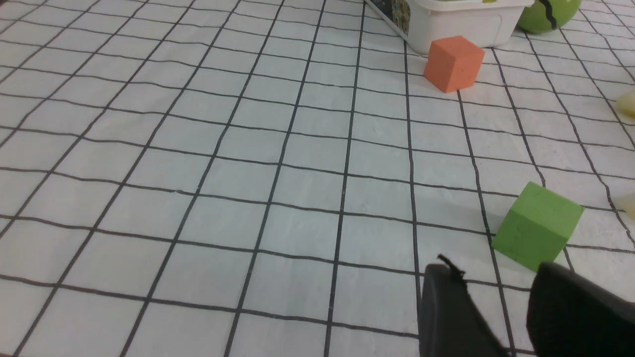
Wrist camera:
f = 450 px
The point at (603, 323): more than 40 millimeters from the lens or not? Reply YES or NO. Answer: YES
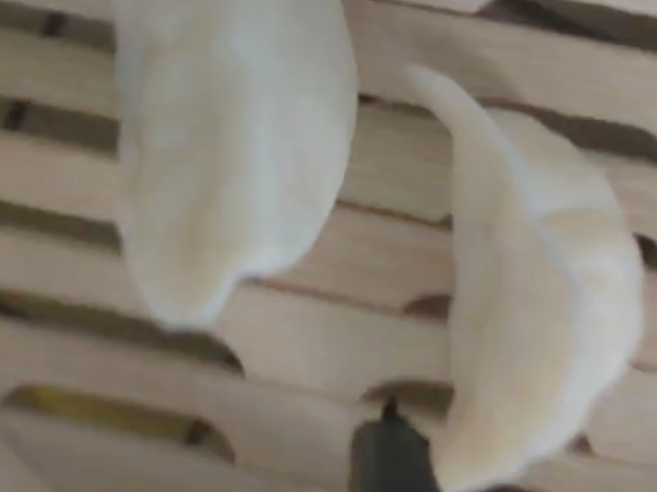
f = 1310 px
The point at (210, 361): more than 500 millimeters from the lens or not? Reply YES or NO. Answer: NO
